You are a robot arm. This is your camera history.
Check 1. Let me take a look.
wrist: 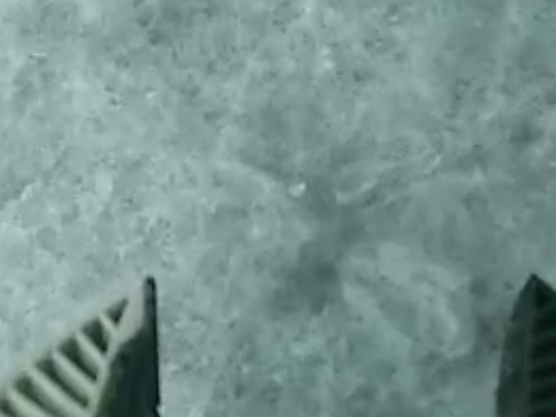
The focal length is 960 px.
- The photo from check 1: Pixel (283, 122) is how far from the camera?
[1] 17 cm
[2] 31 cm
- 1
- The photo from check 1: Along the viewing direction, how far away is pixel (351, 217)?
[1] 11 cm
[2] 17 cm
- 2
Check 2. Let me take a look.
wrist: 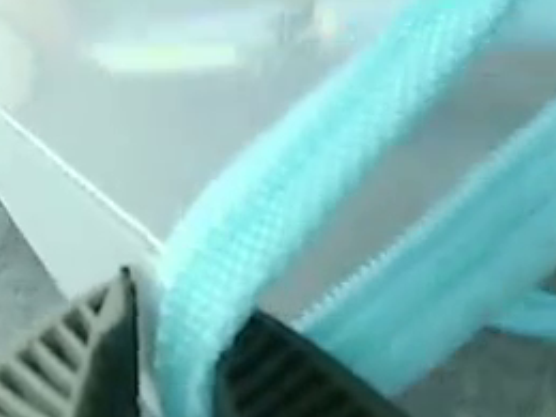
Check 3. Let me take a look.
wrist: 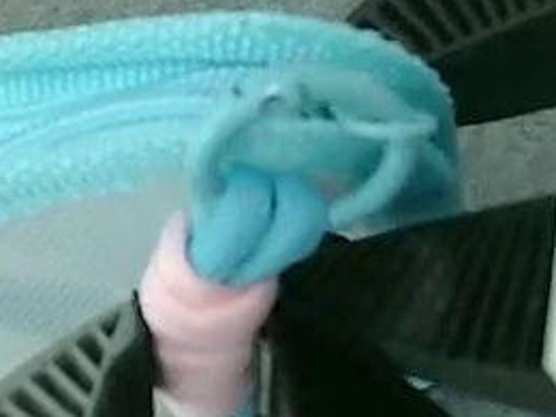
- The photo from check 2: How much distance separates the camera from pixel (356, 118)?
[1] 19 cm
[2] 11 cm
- 2
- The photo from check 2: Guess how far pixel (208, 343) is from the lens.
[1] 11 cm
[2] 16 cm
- 1
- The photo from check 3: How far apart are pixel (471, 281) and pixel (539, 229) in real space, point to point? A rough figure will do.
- 1 cm
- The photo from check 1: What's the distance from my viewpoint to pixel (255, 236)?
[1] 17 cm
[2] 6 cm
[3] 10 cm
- 1
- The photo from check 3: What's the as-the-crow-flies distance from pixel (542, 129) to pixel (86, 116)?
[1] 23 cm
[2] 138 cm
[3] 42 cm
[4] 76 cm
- 1
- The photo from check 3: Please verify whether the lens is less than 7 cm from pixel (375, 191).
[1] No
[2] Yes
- 1
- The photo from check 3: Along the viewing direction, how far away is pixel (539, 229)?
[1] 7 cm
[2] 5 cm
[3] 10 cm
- 3
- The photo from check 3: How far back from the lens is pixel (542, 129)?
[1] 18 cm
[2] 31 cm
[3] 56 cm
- 2
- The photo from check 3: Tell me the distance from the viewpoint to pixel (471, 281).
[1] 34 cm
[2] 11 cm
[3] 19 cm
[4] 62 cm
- 2
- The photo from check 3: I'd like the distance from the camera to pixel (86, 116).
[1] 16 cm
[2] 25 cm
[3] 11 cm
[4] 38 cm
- 3
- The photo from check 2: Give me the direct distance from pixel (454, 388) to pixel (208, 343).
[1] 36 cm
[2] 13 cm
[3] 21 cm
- 2
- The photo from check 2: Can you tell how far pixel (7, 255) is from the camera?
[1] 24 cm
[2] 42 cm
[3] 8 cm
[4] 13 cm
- 1
